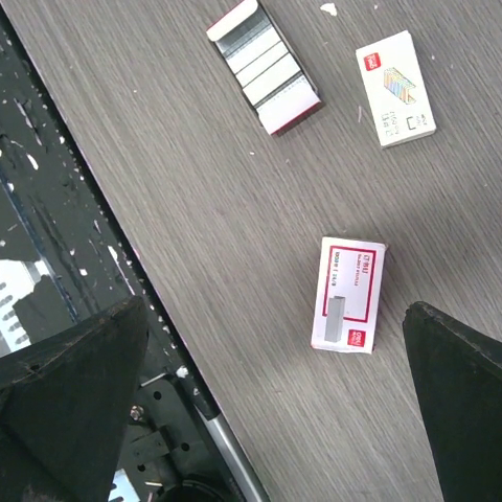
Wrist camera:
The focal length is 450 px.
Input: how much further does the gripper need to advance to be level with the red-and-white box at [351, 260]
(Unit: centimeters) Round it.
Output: 8 cm.
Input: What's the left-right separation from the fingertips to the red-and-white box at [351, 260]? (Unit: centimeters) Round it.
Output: 4 cm right.
